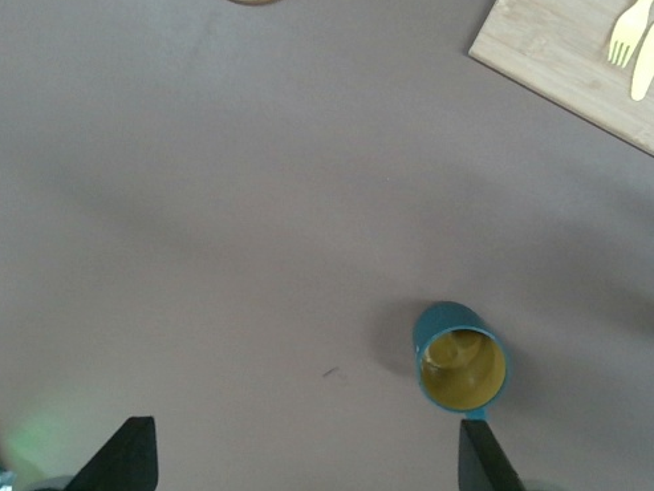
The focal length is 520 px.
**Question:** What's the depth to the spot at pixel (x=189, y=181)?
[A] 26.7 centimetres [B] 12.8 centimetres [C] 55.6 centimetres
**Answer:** [C]

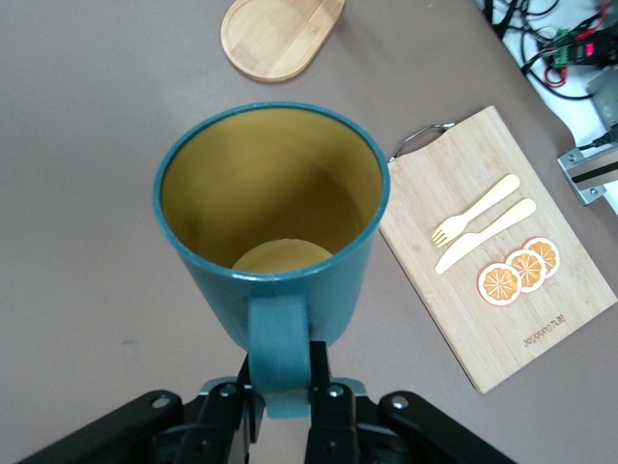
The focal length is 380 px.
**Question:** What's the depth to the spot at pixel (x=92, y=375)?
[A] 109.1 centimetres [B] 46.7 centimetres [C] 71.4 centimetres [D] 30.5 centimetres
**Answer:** [B]

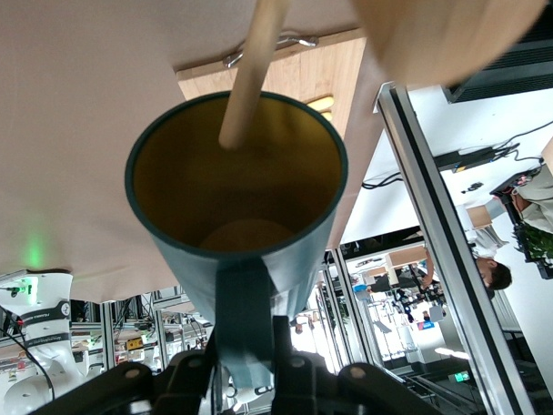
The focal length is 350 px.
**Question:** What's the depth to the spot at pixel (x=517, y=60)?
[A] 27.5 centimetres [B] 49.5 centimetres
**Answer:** [B]

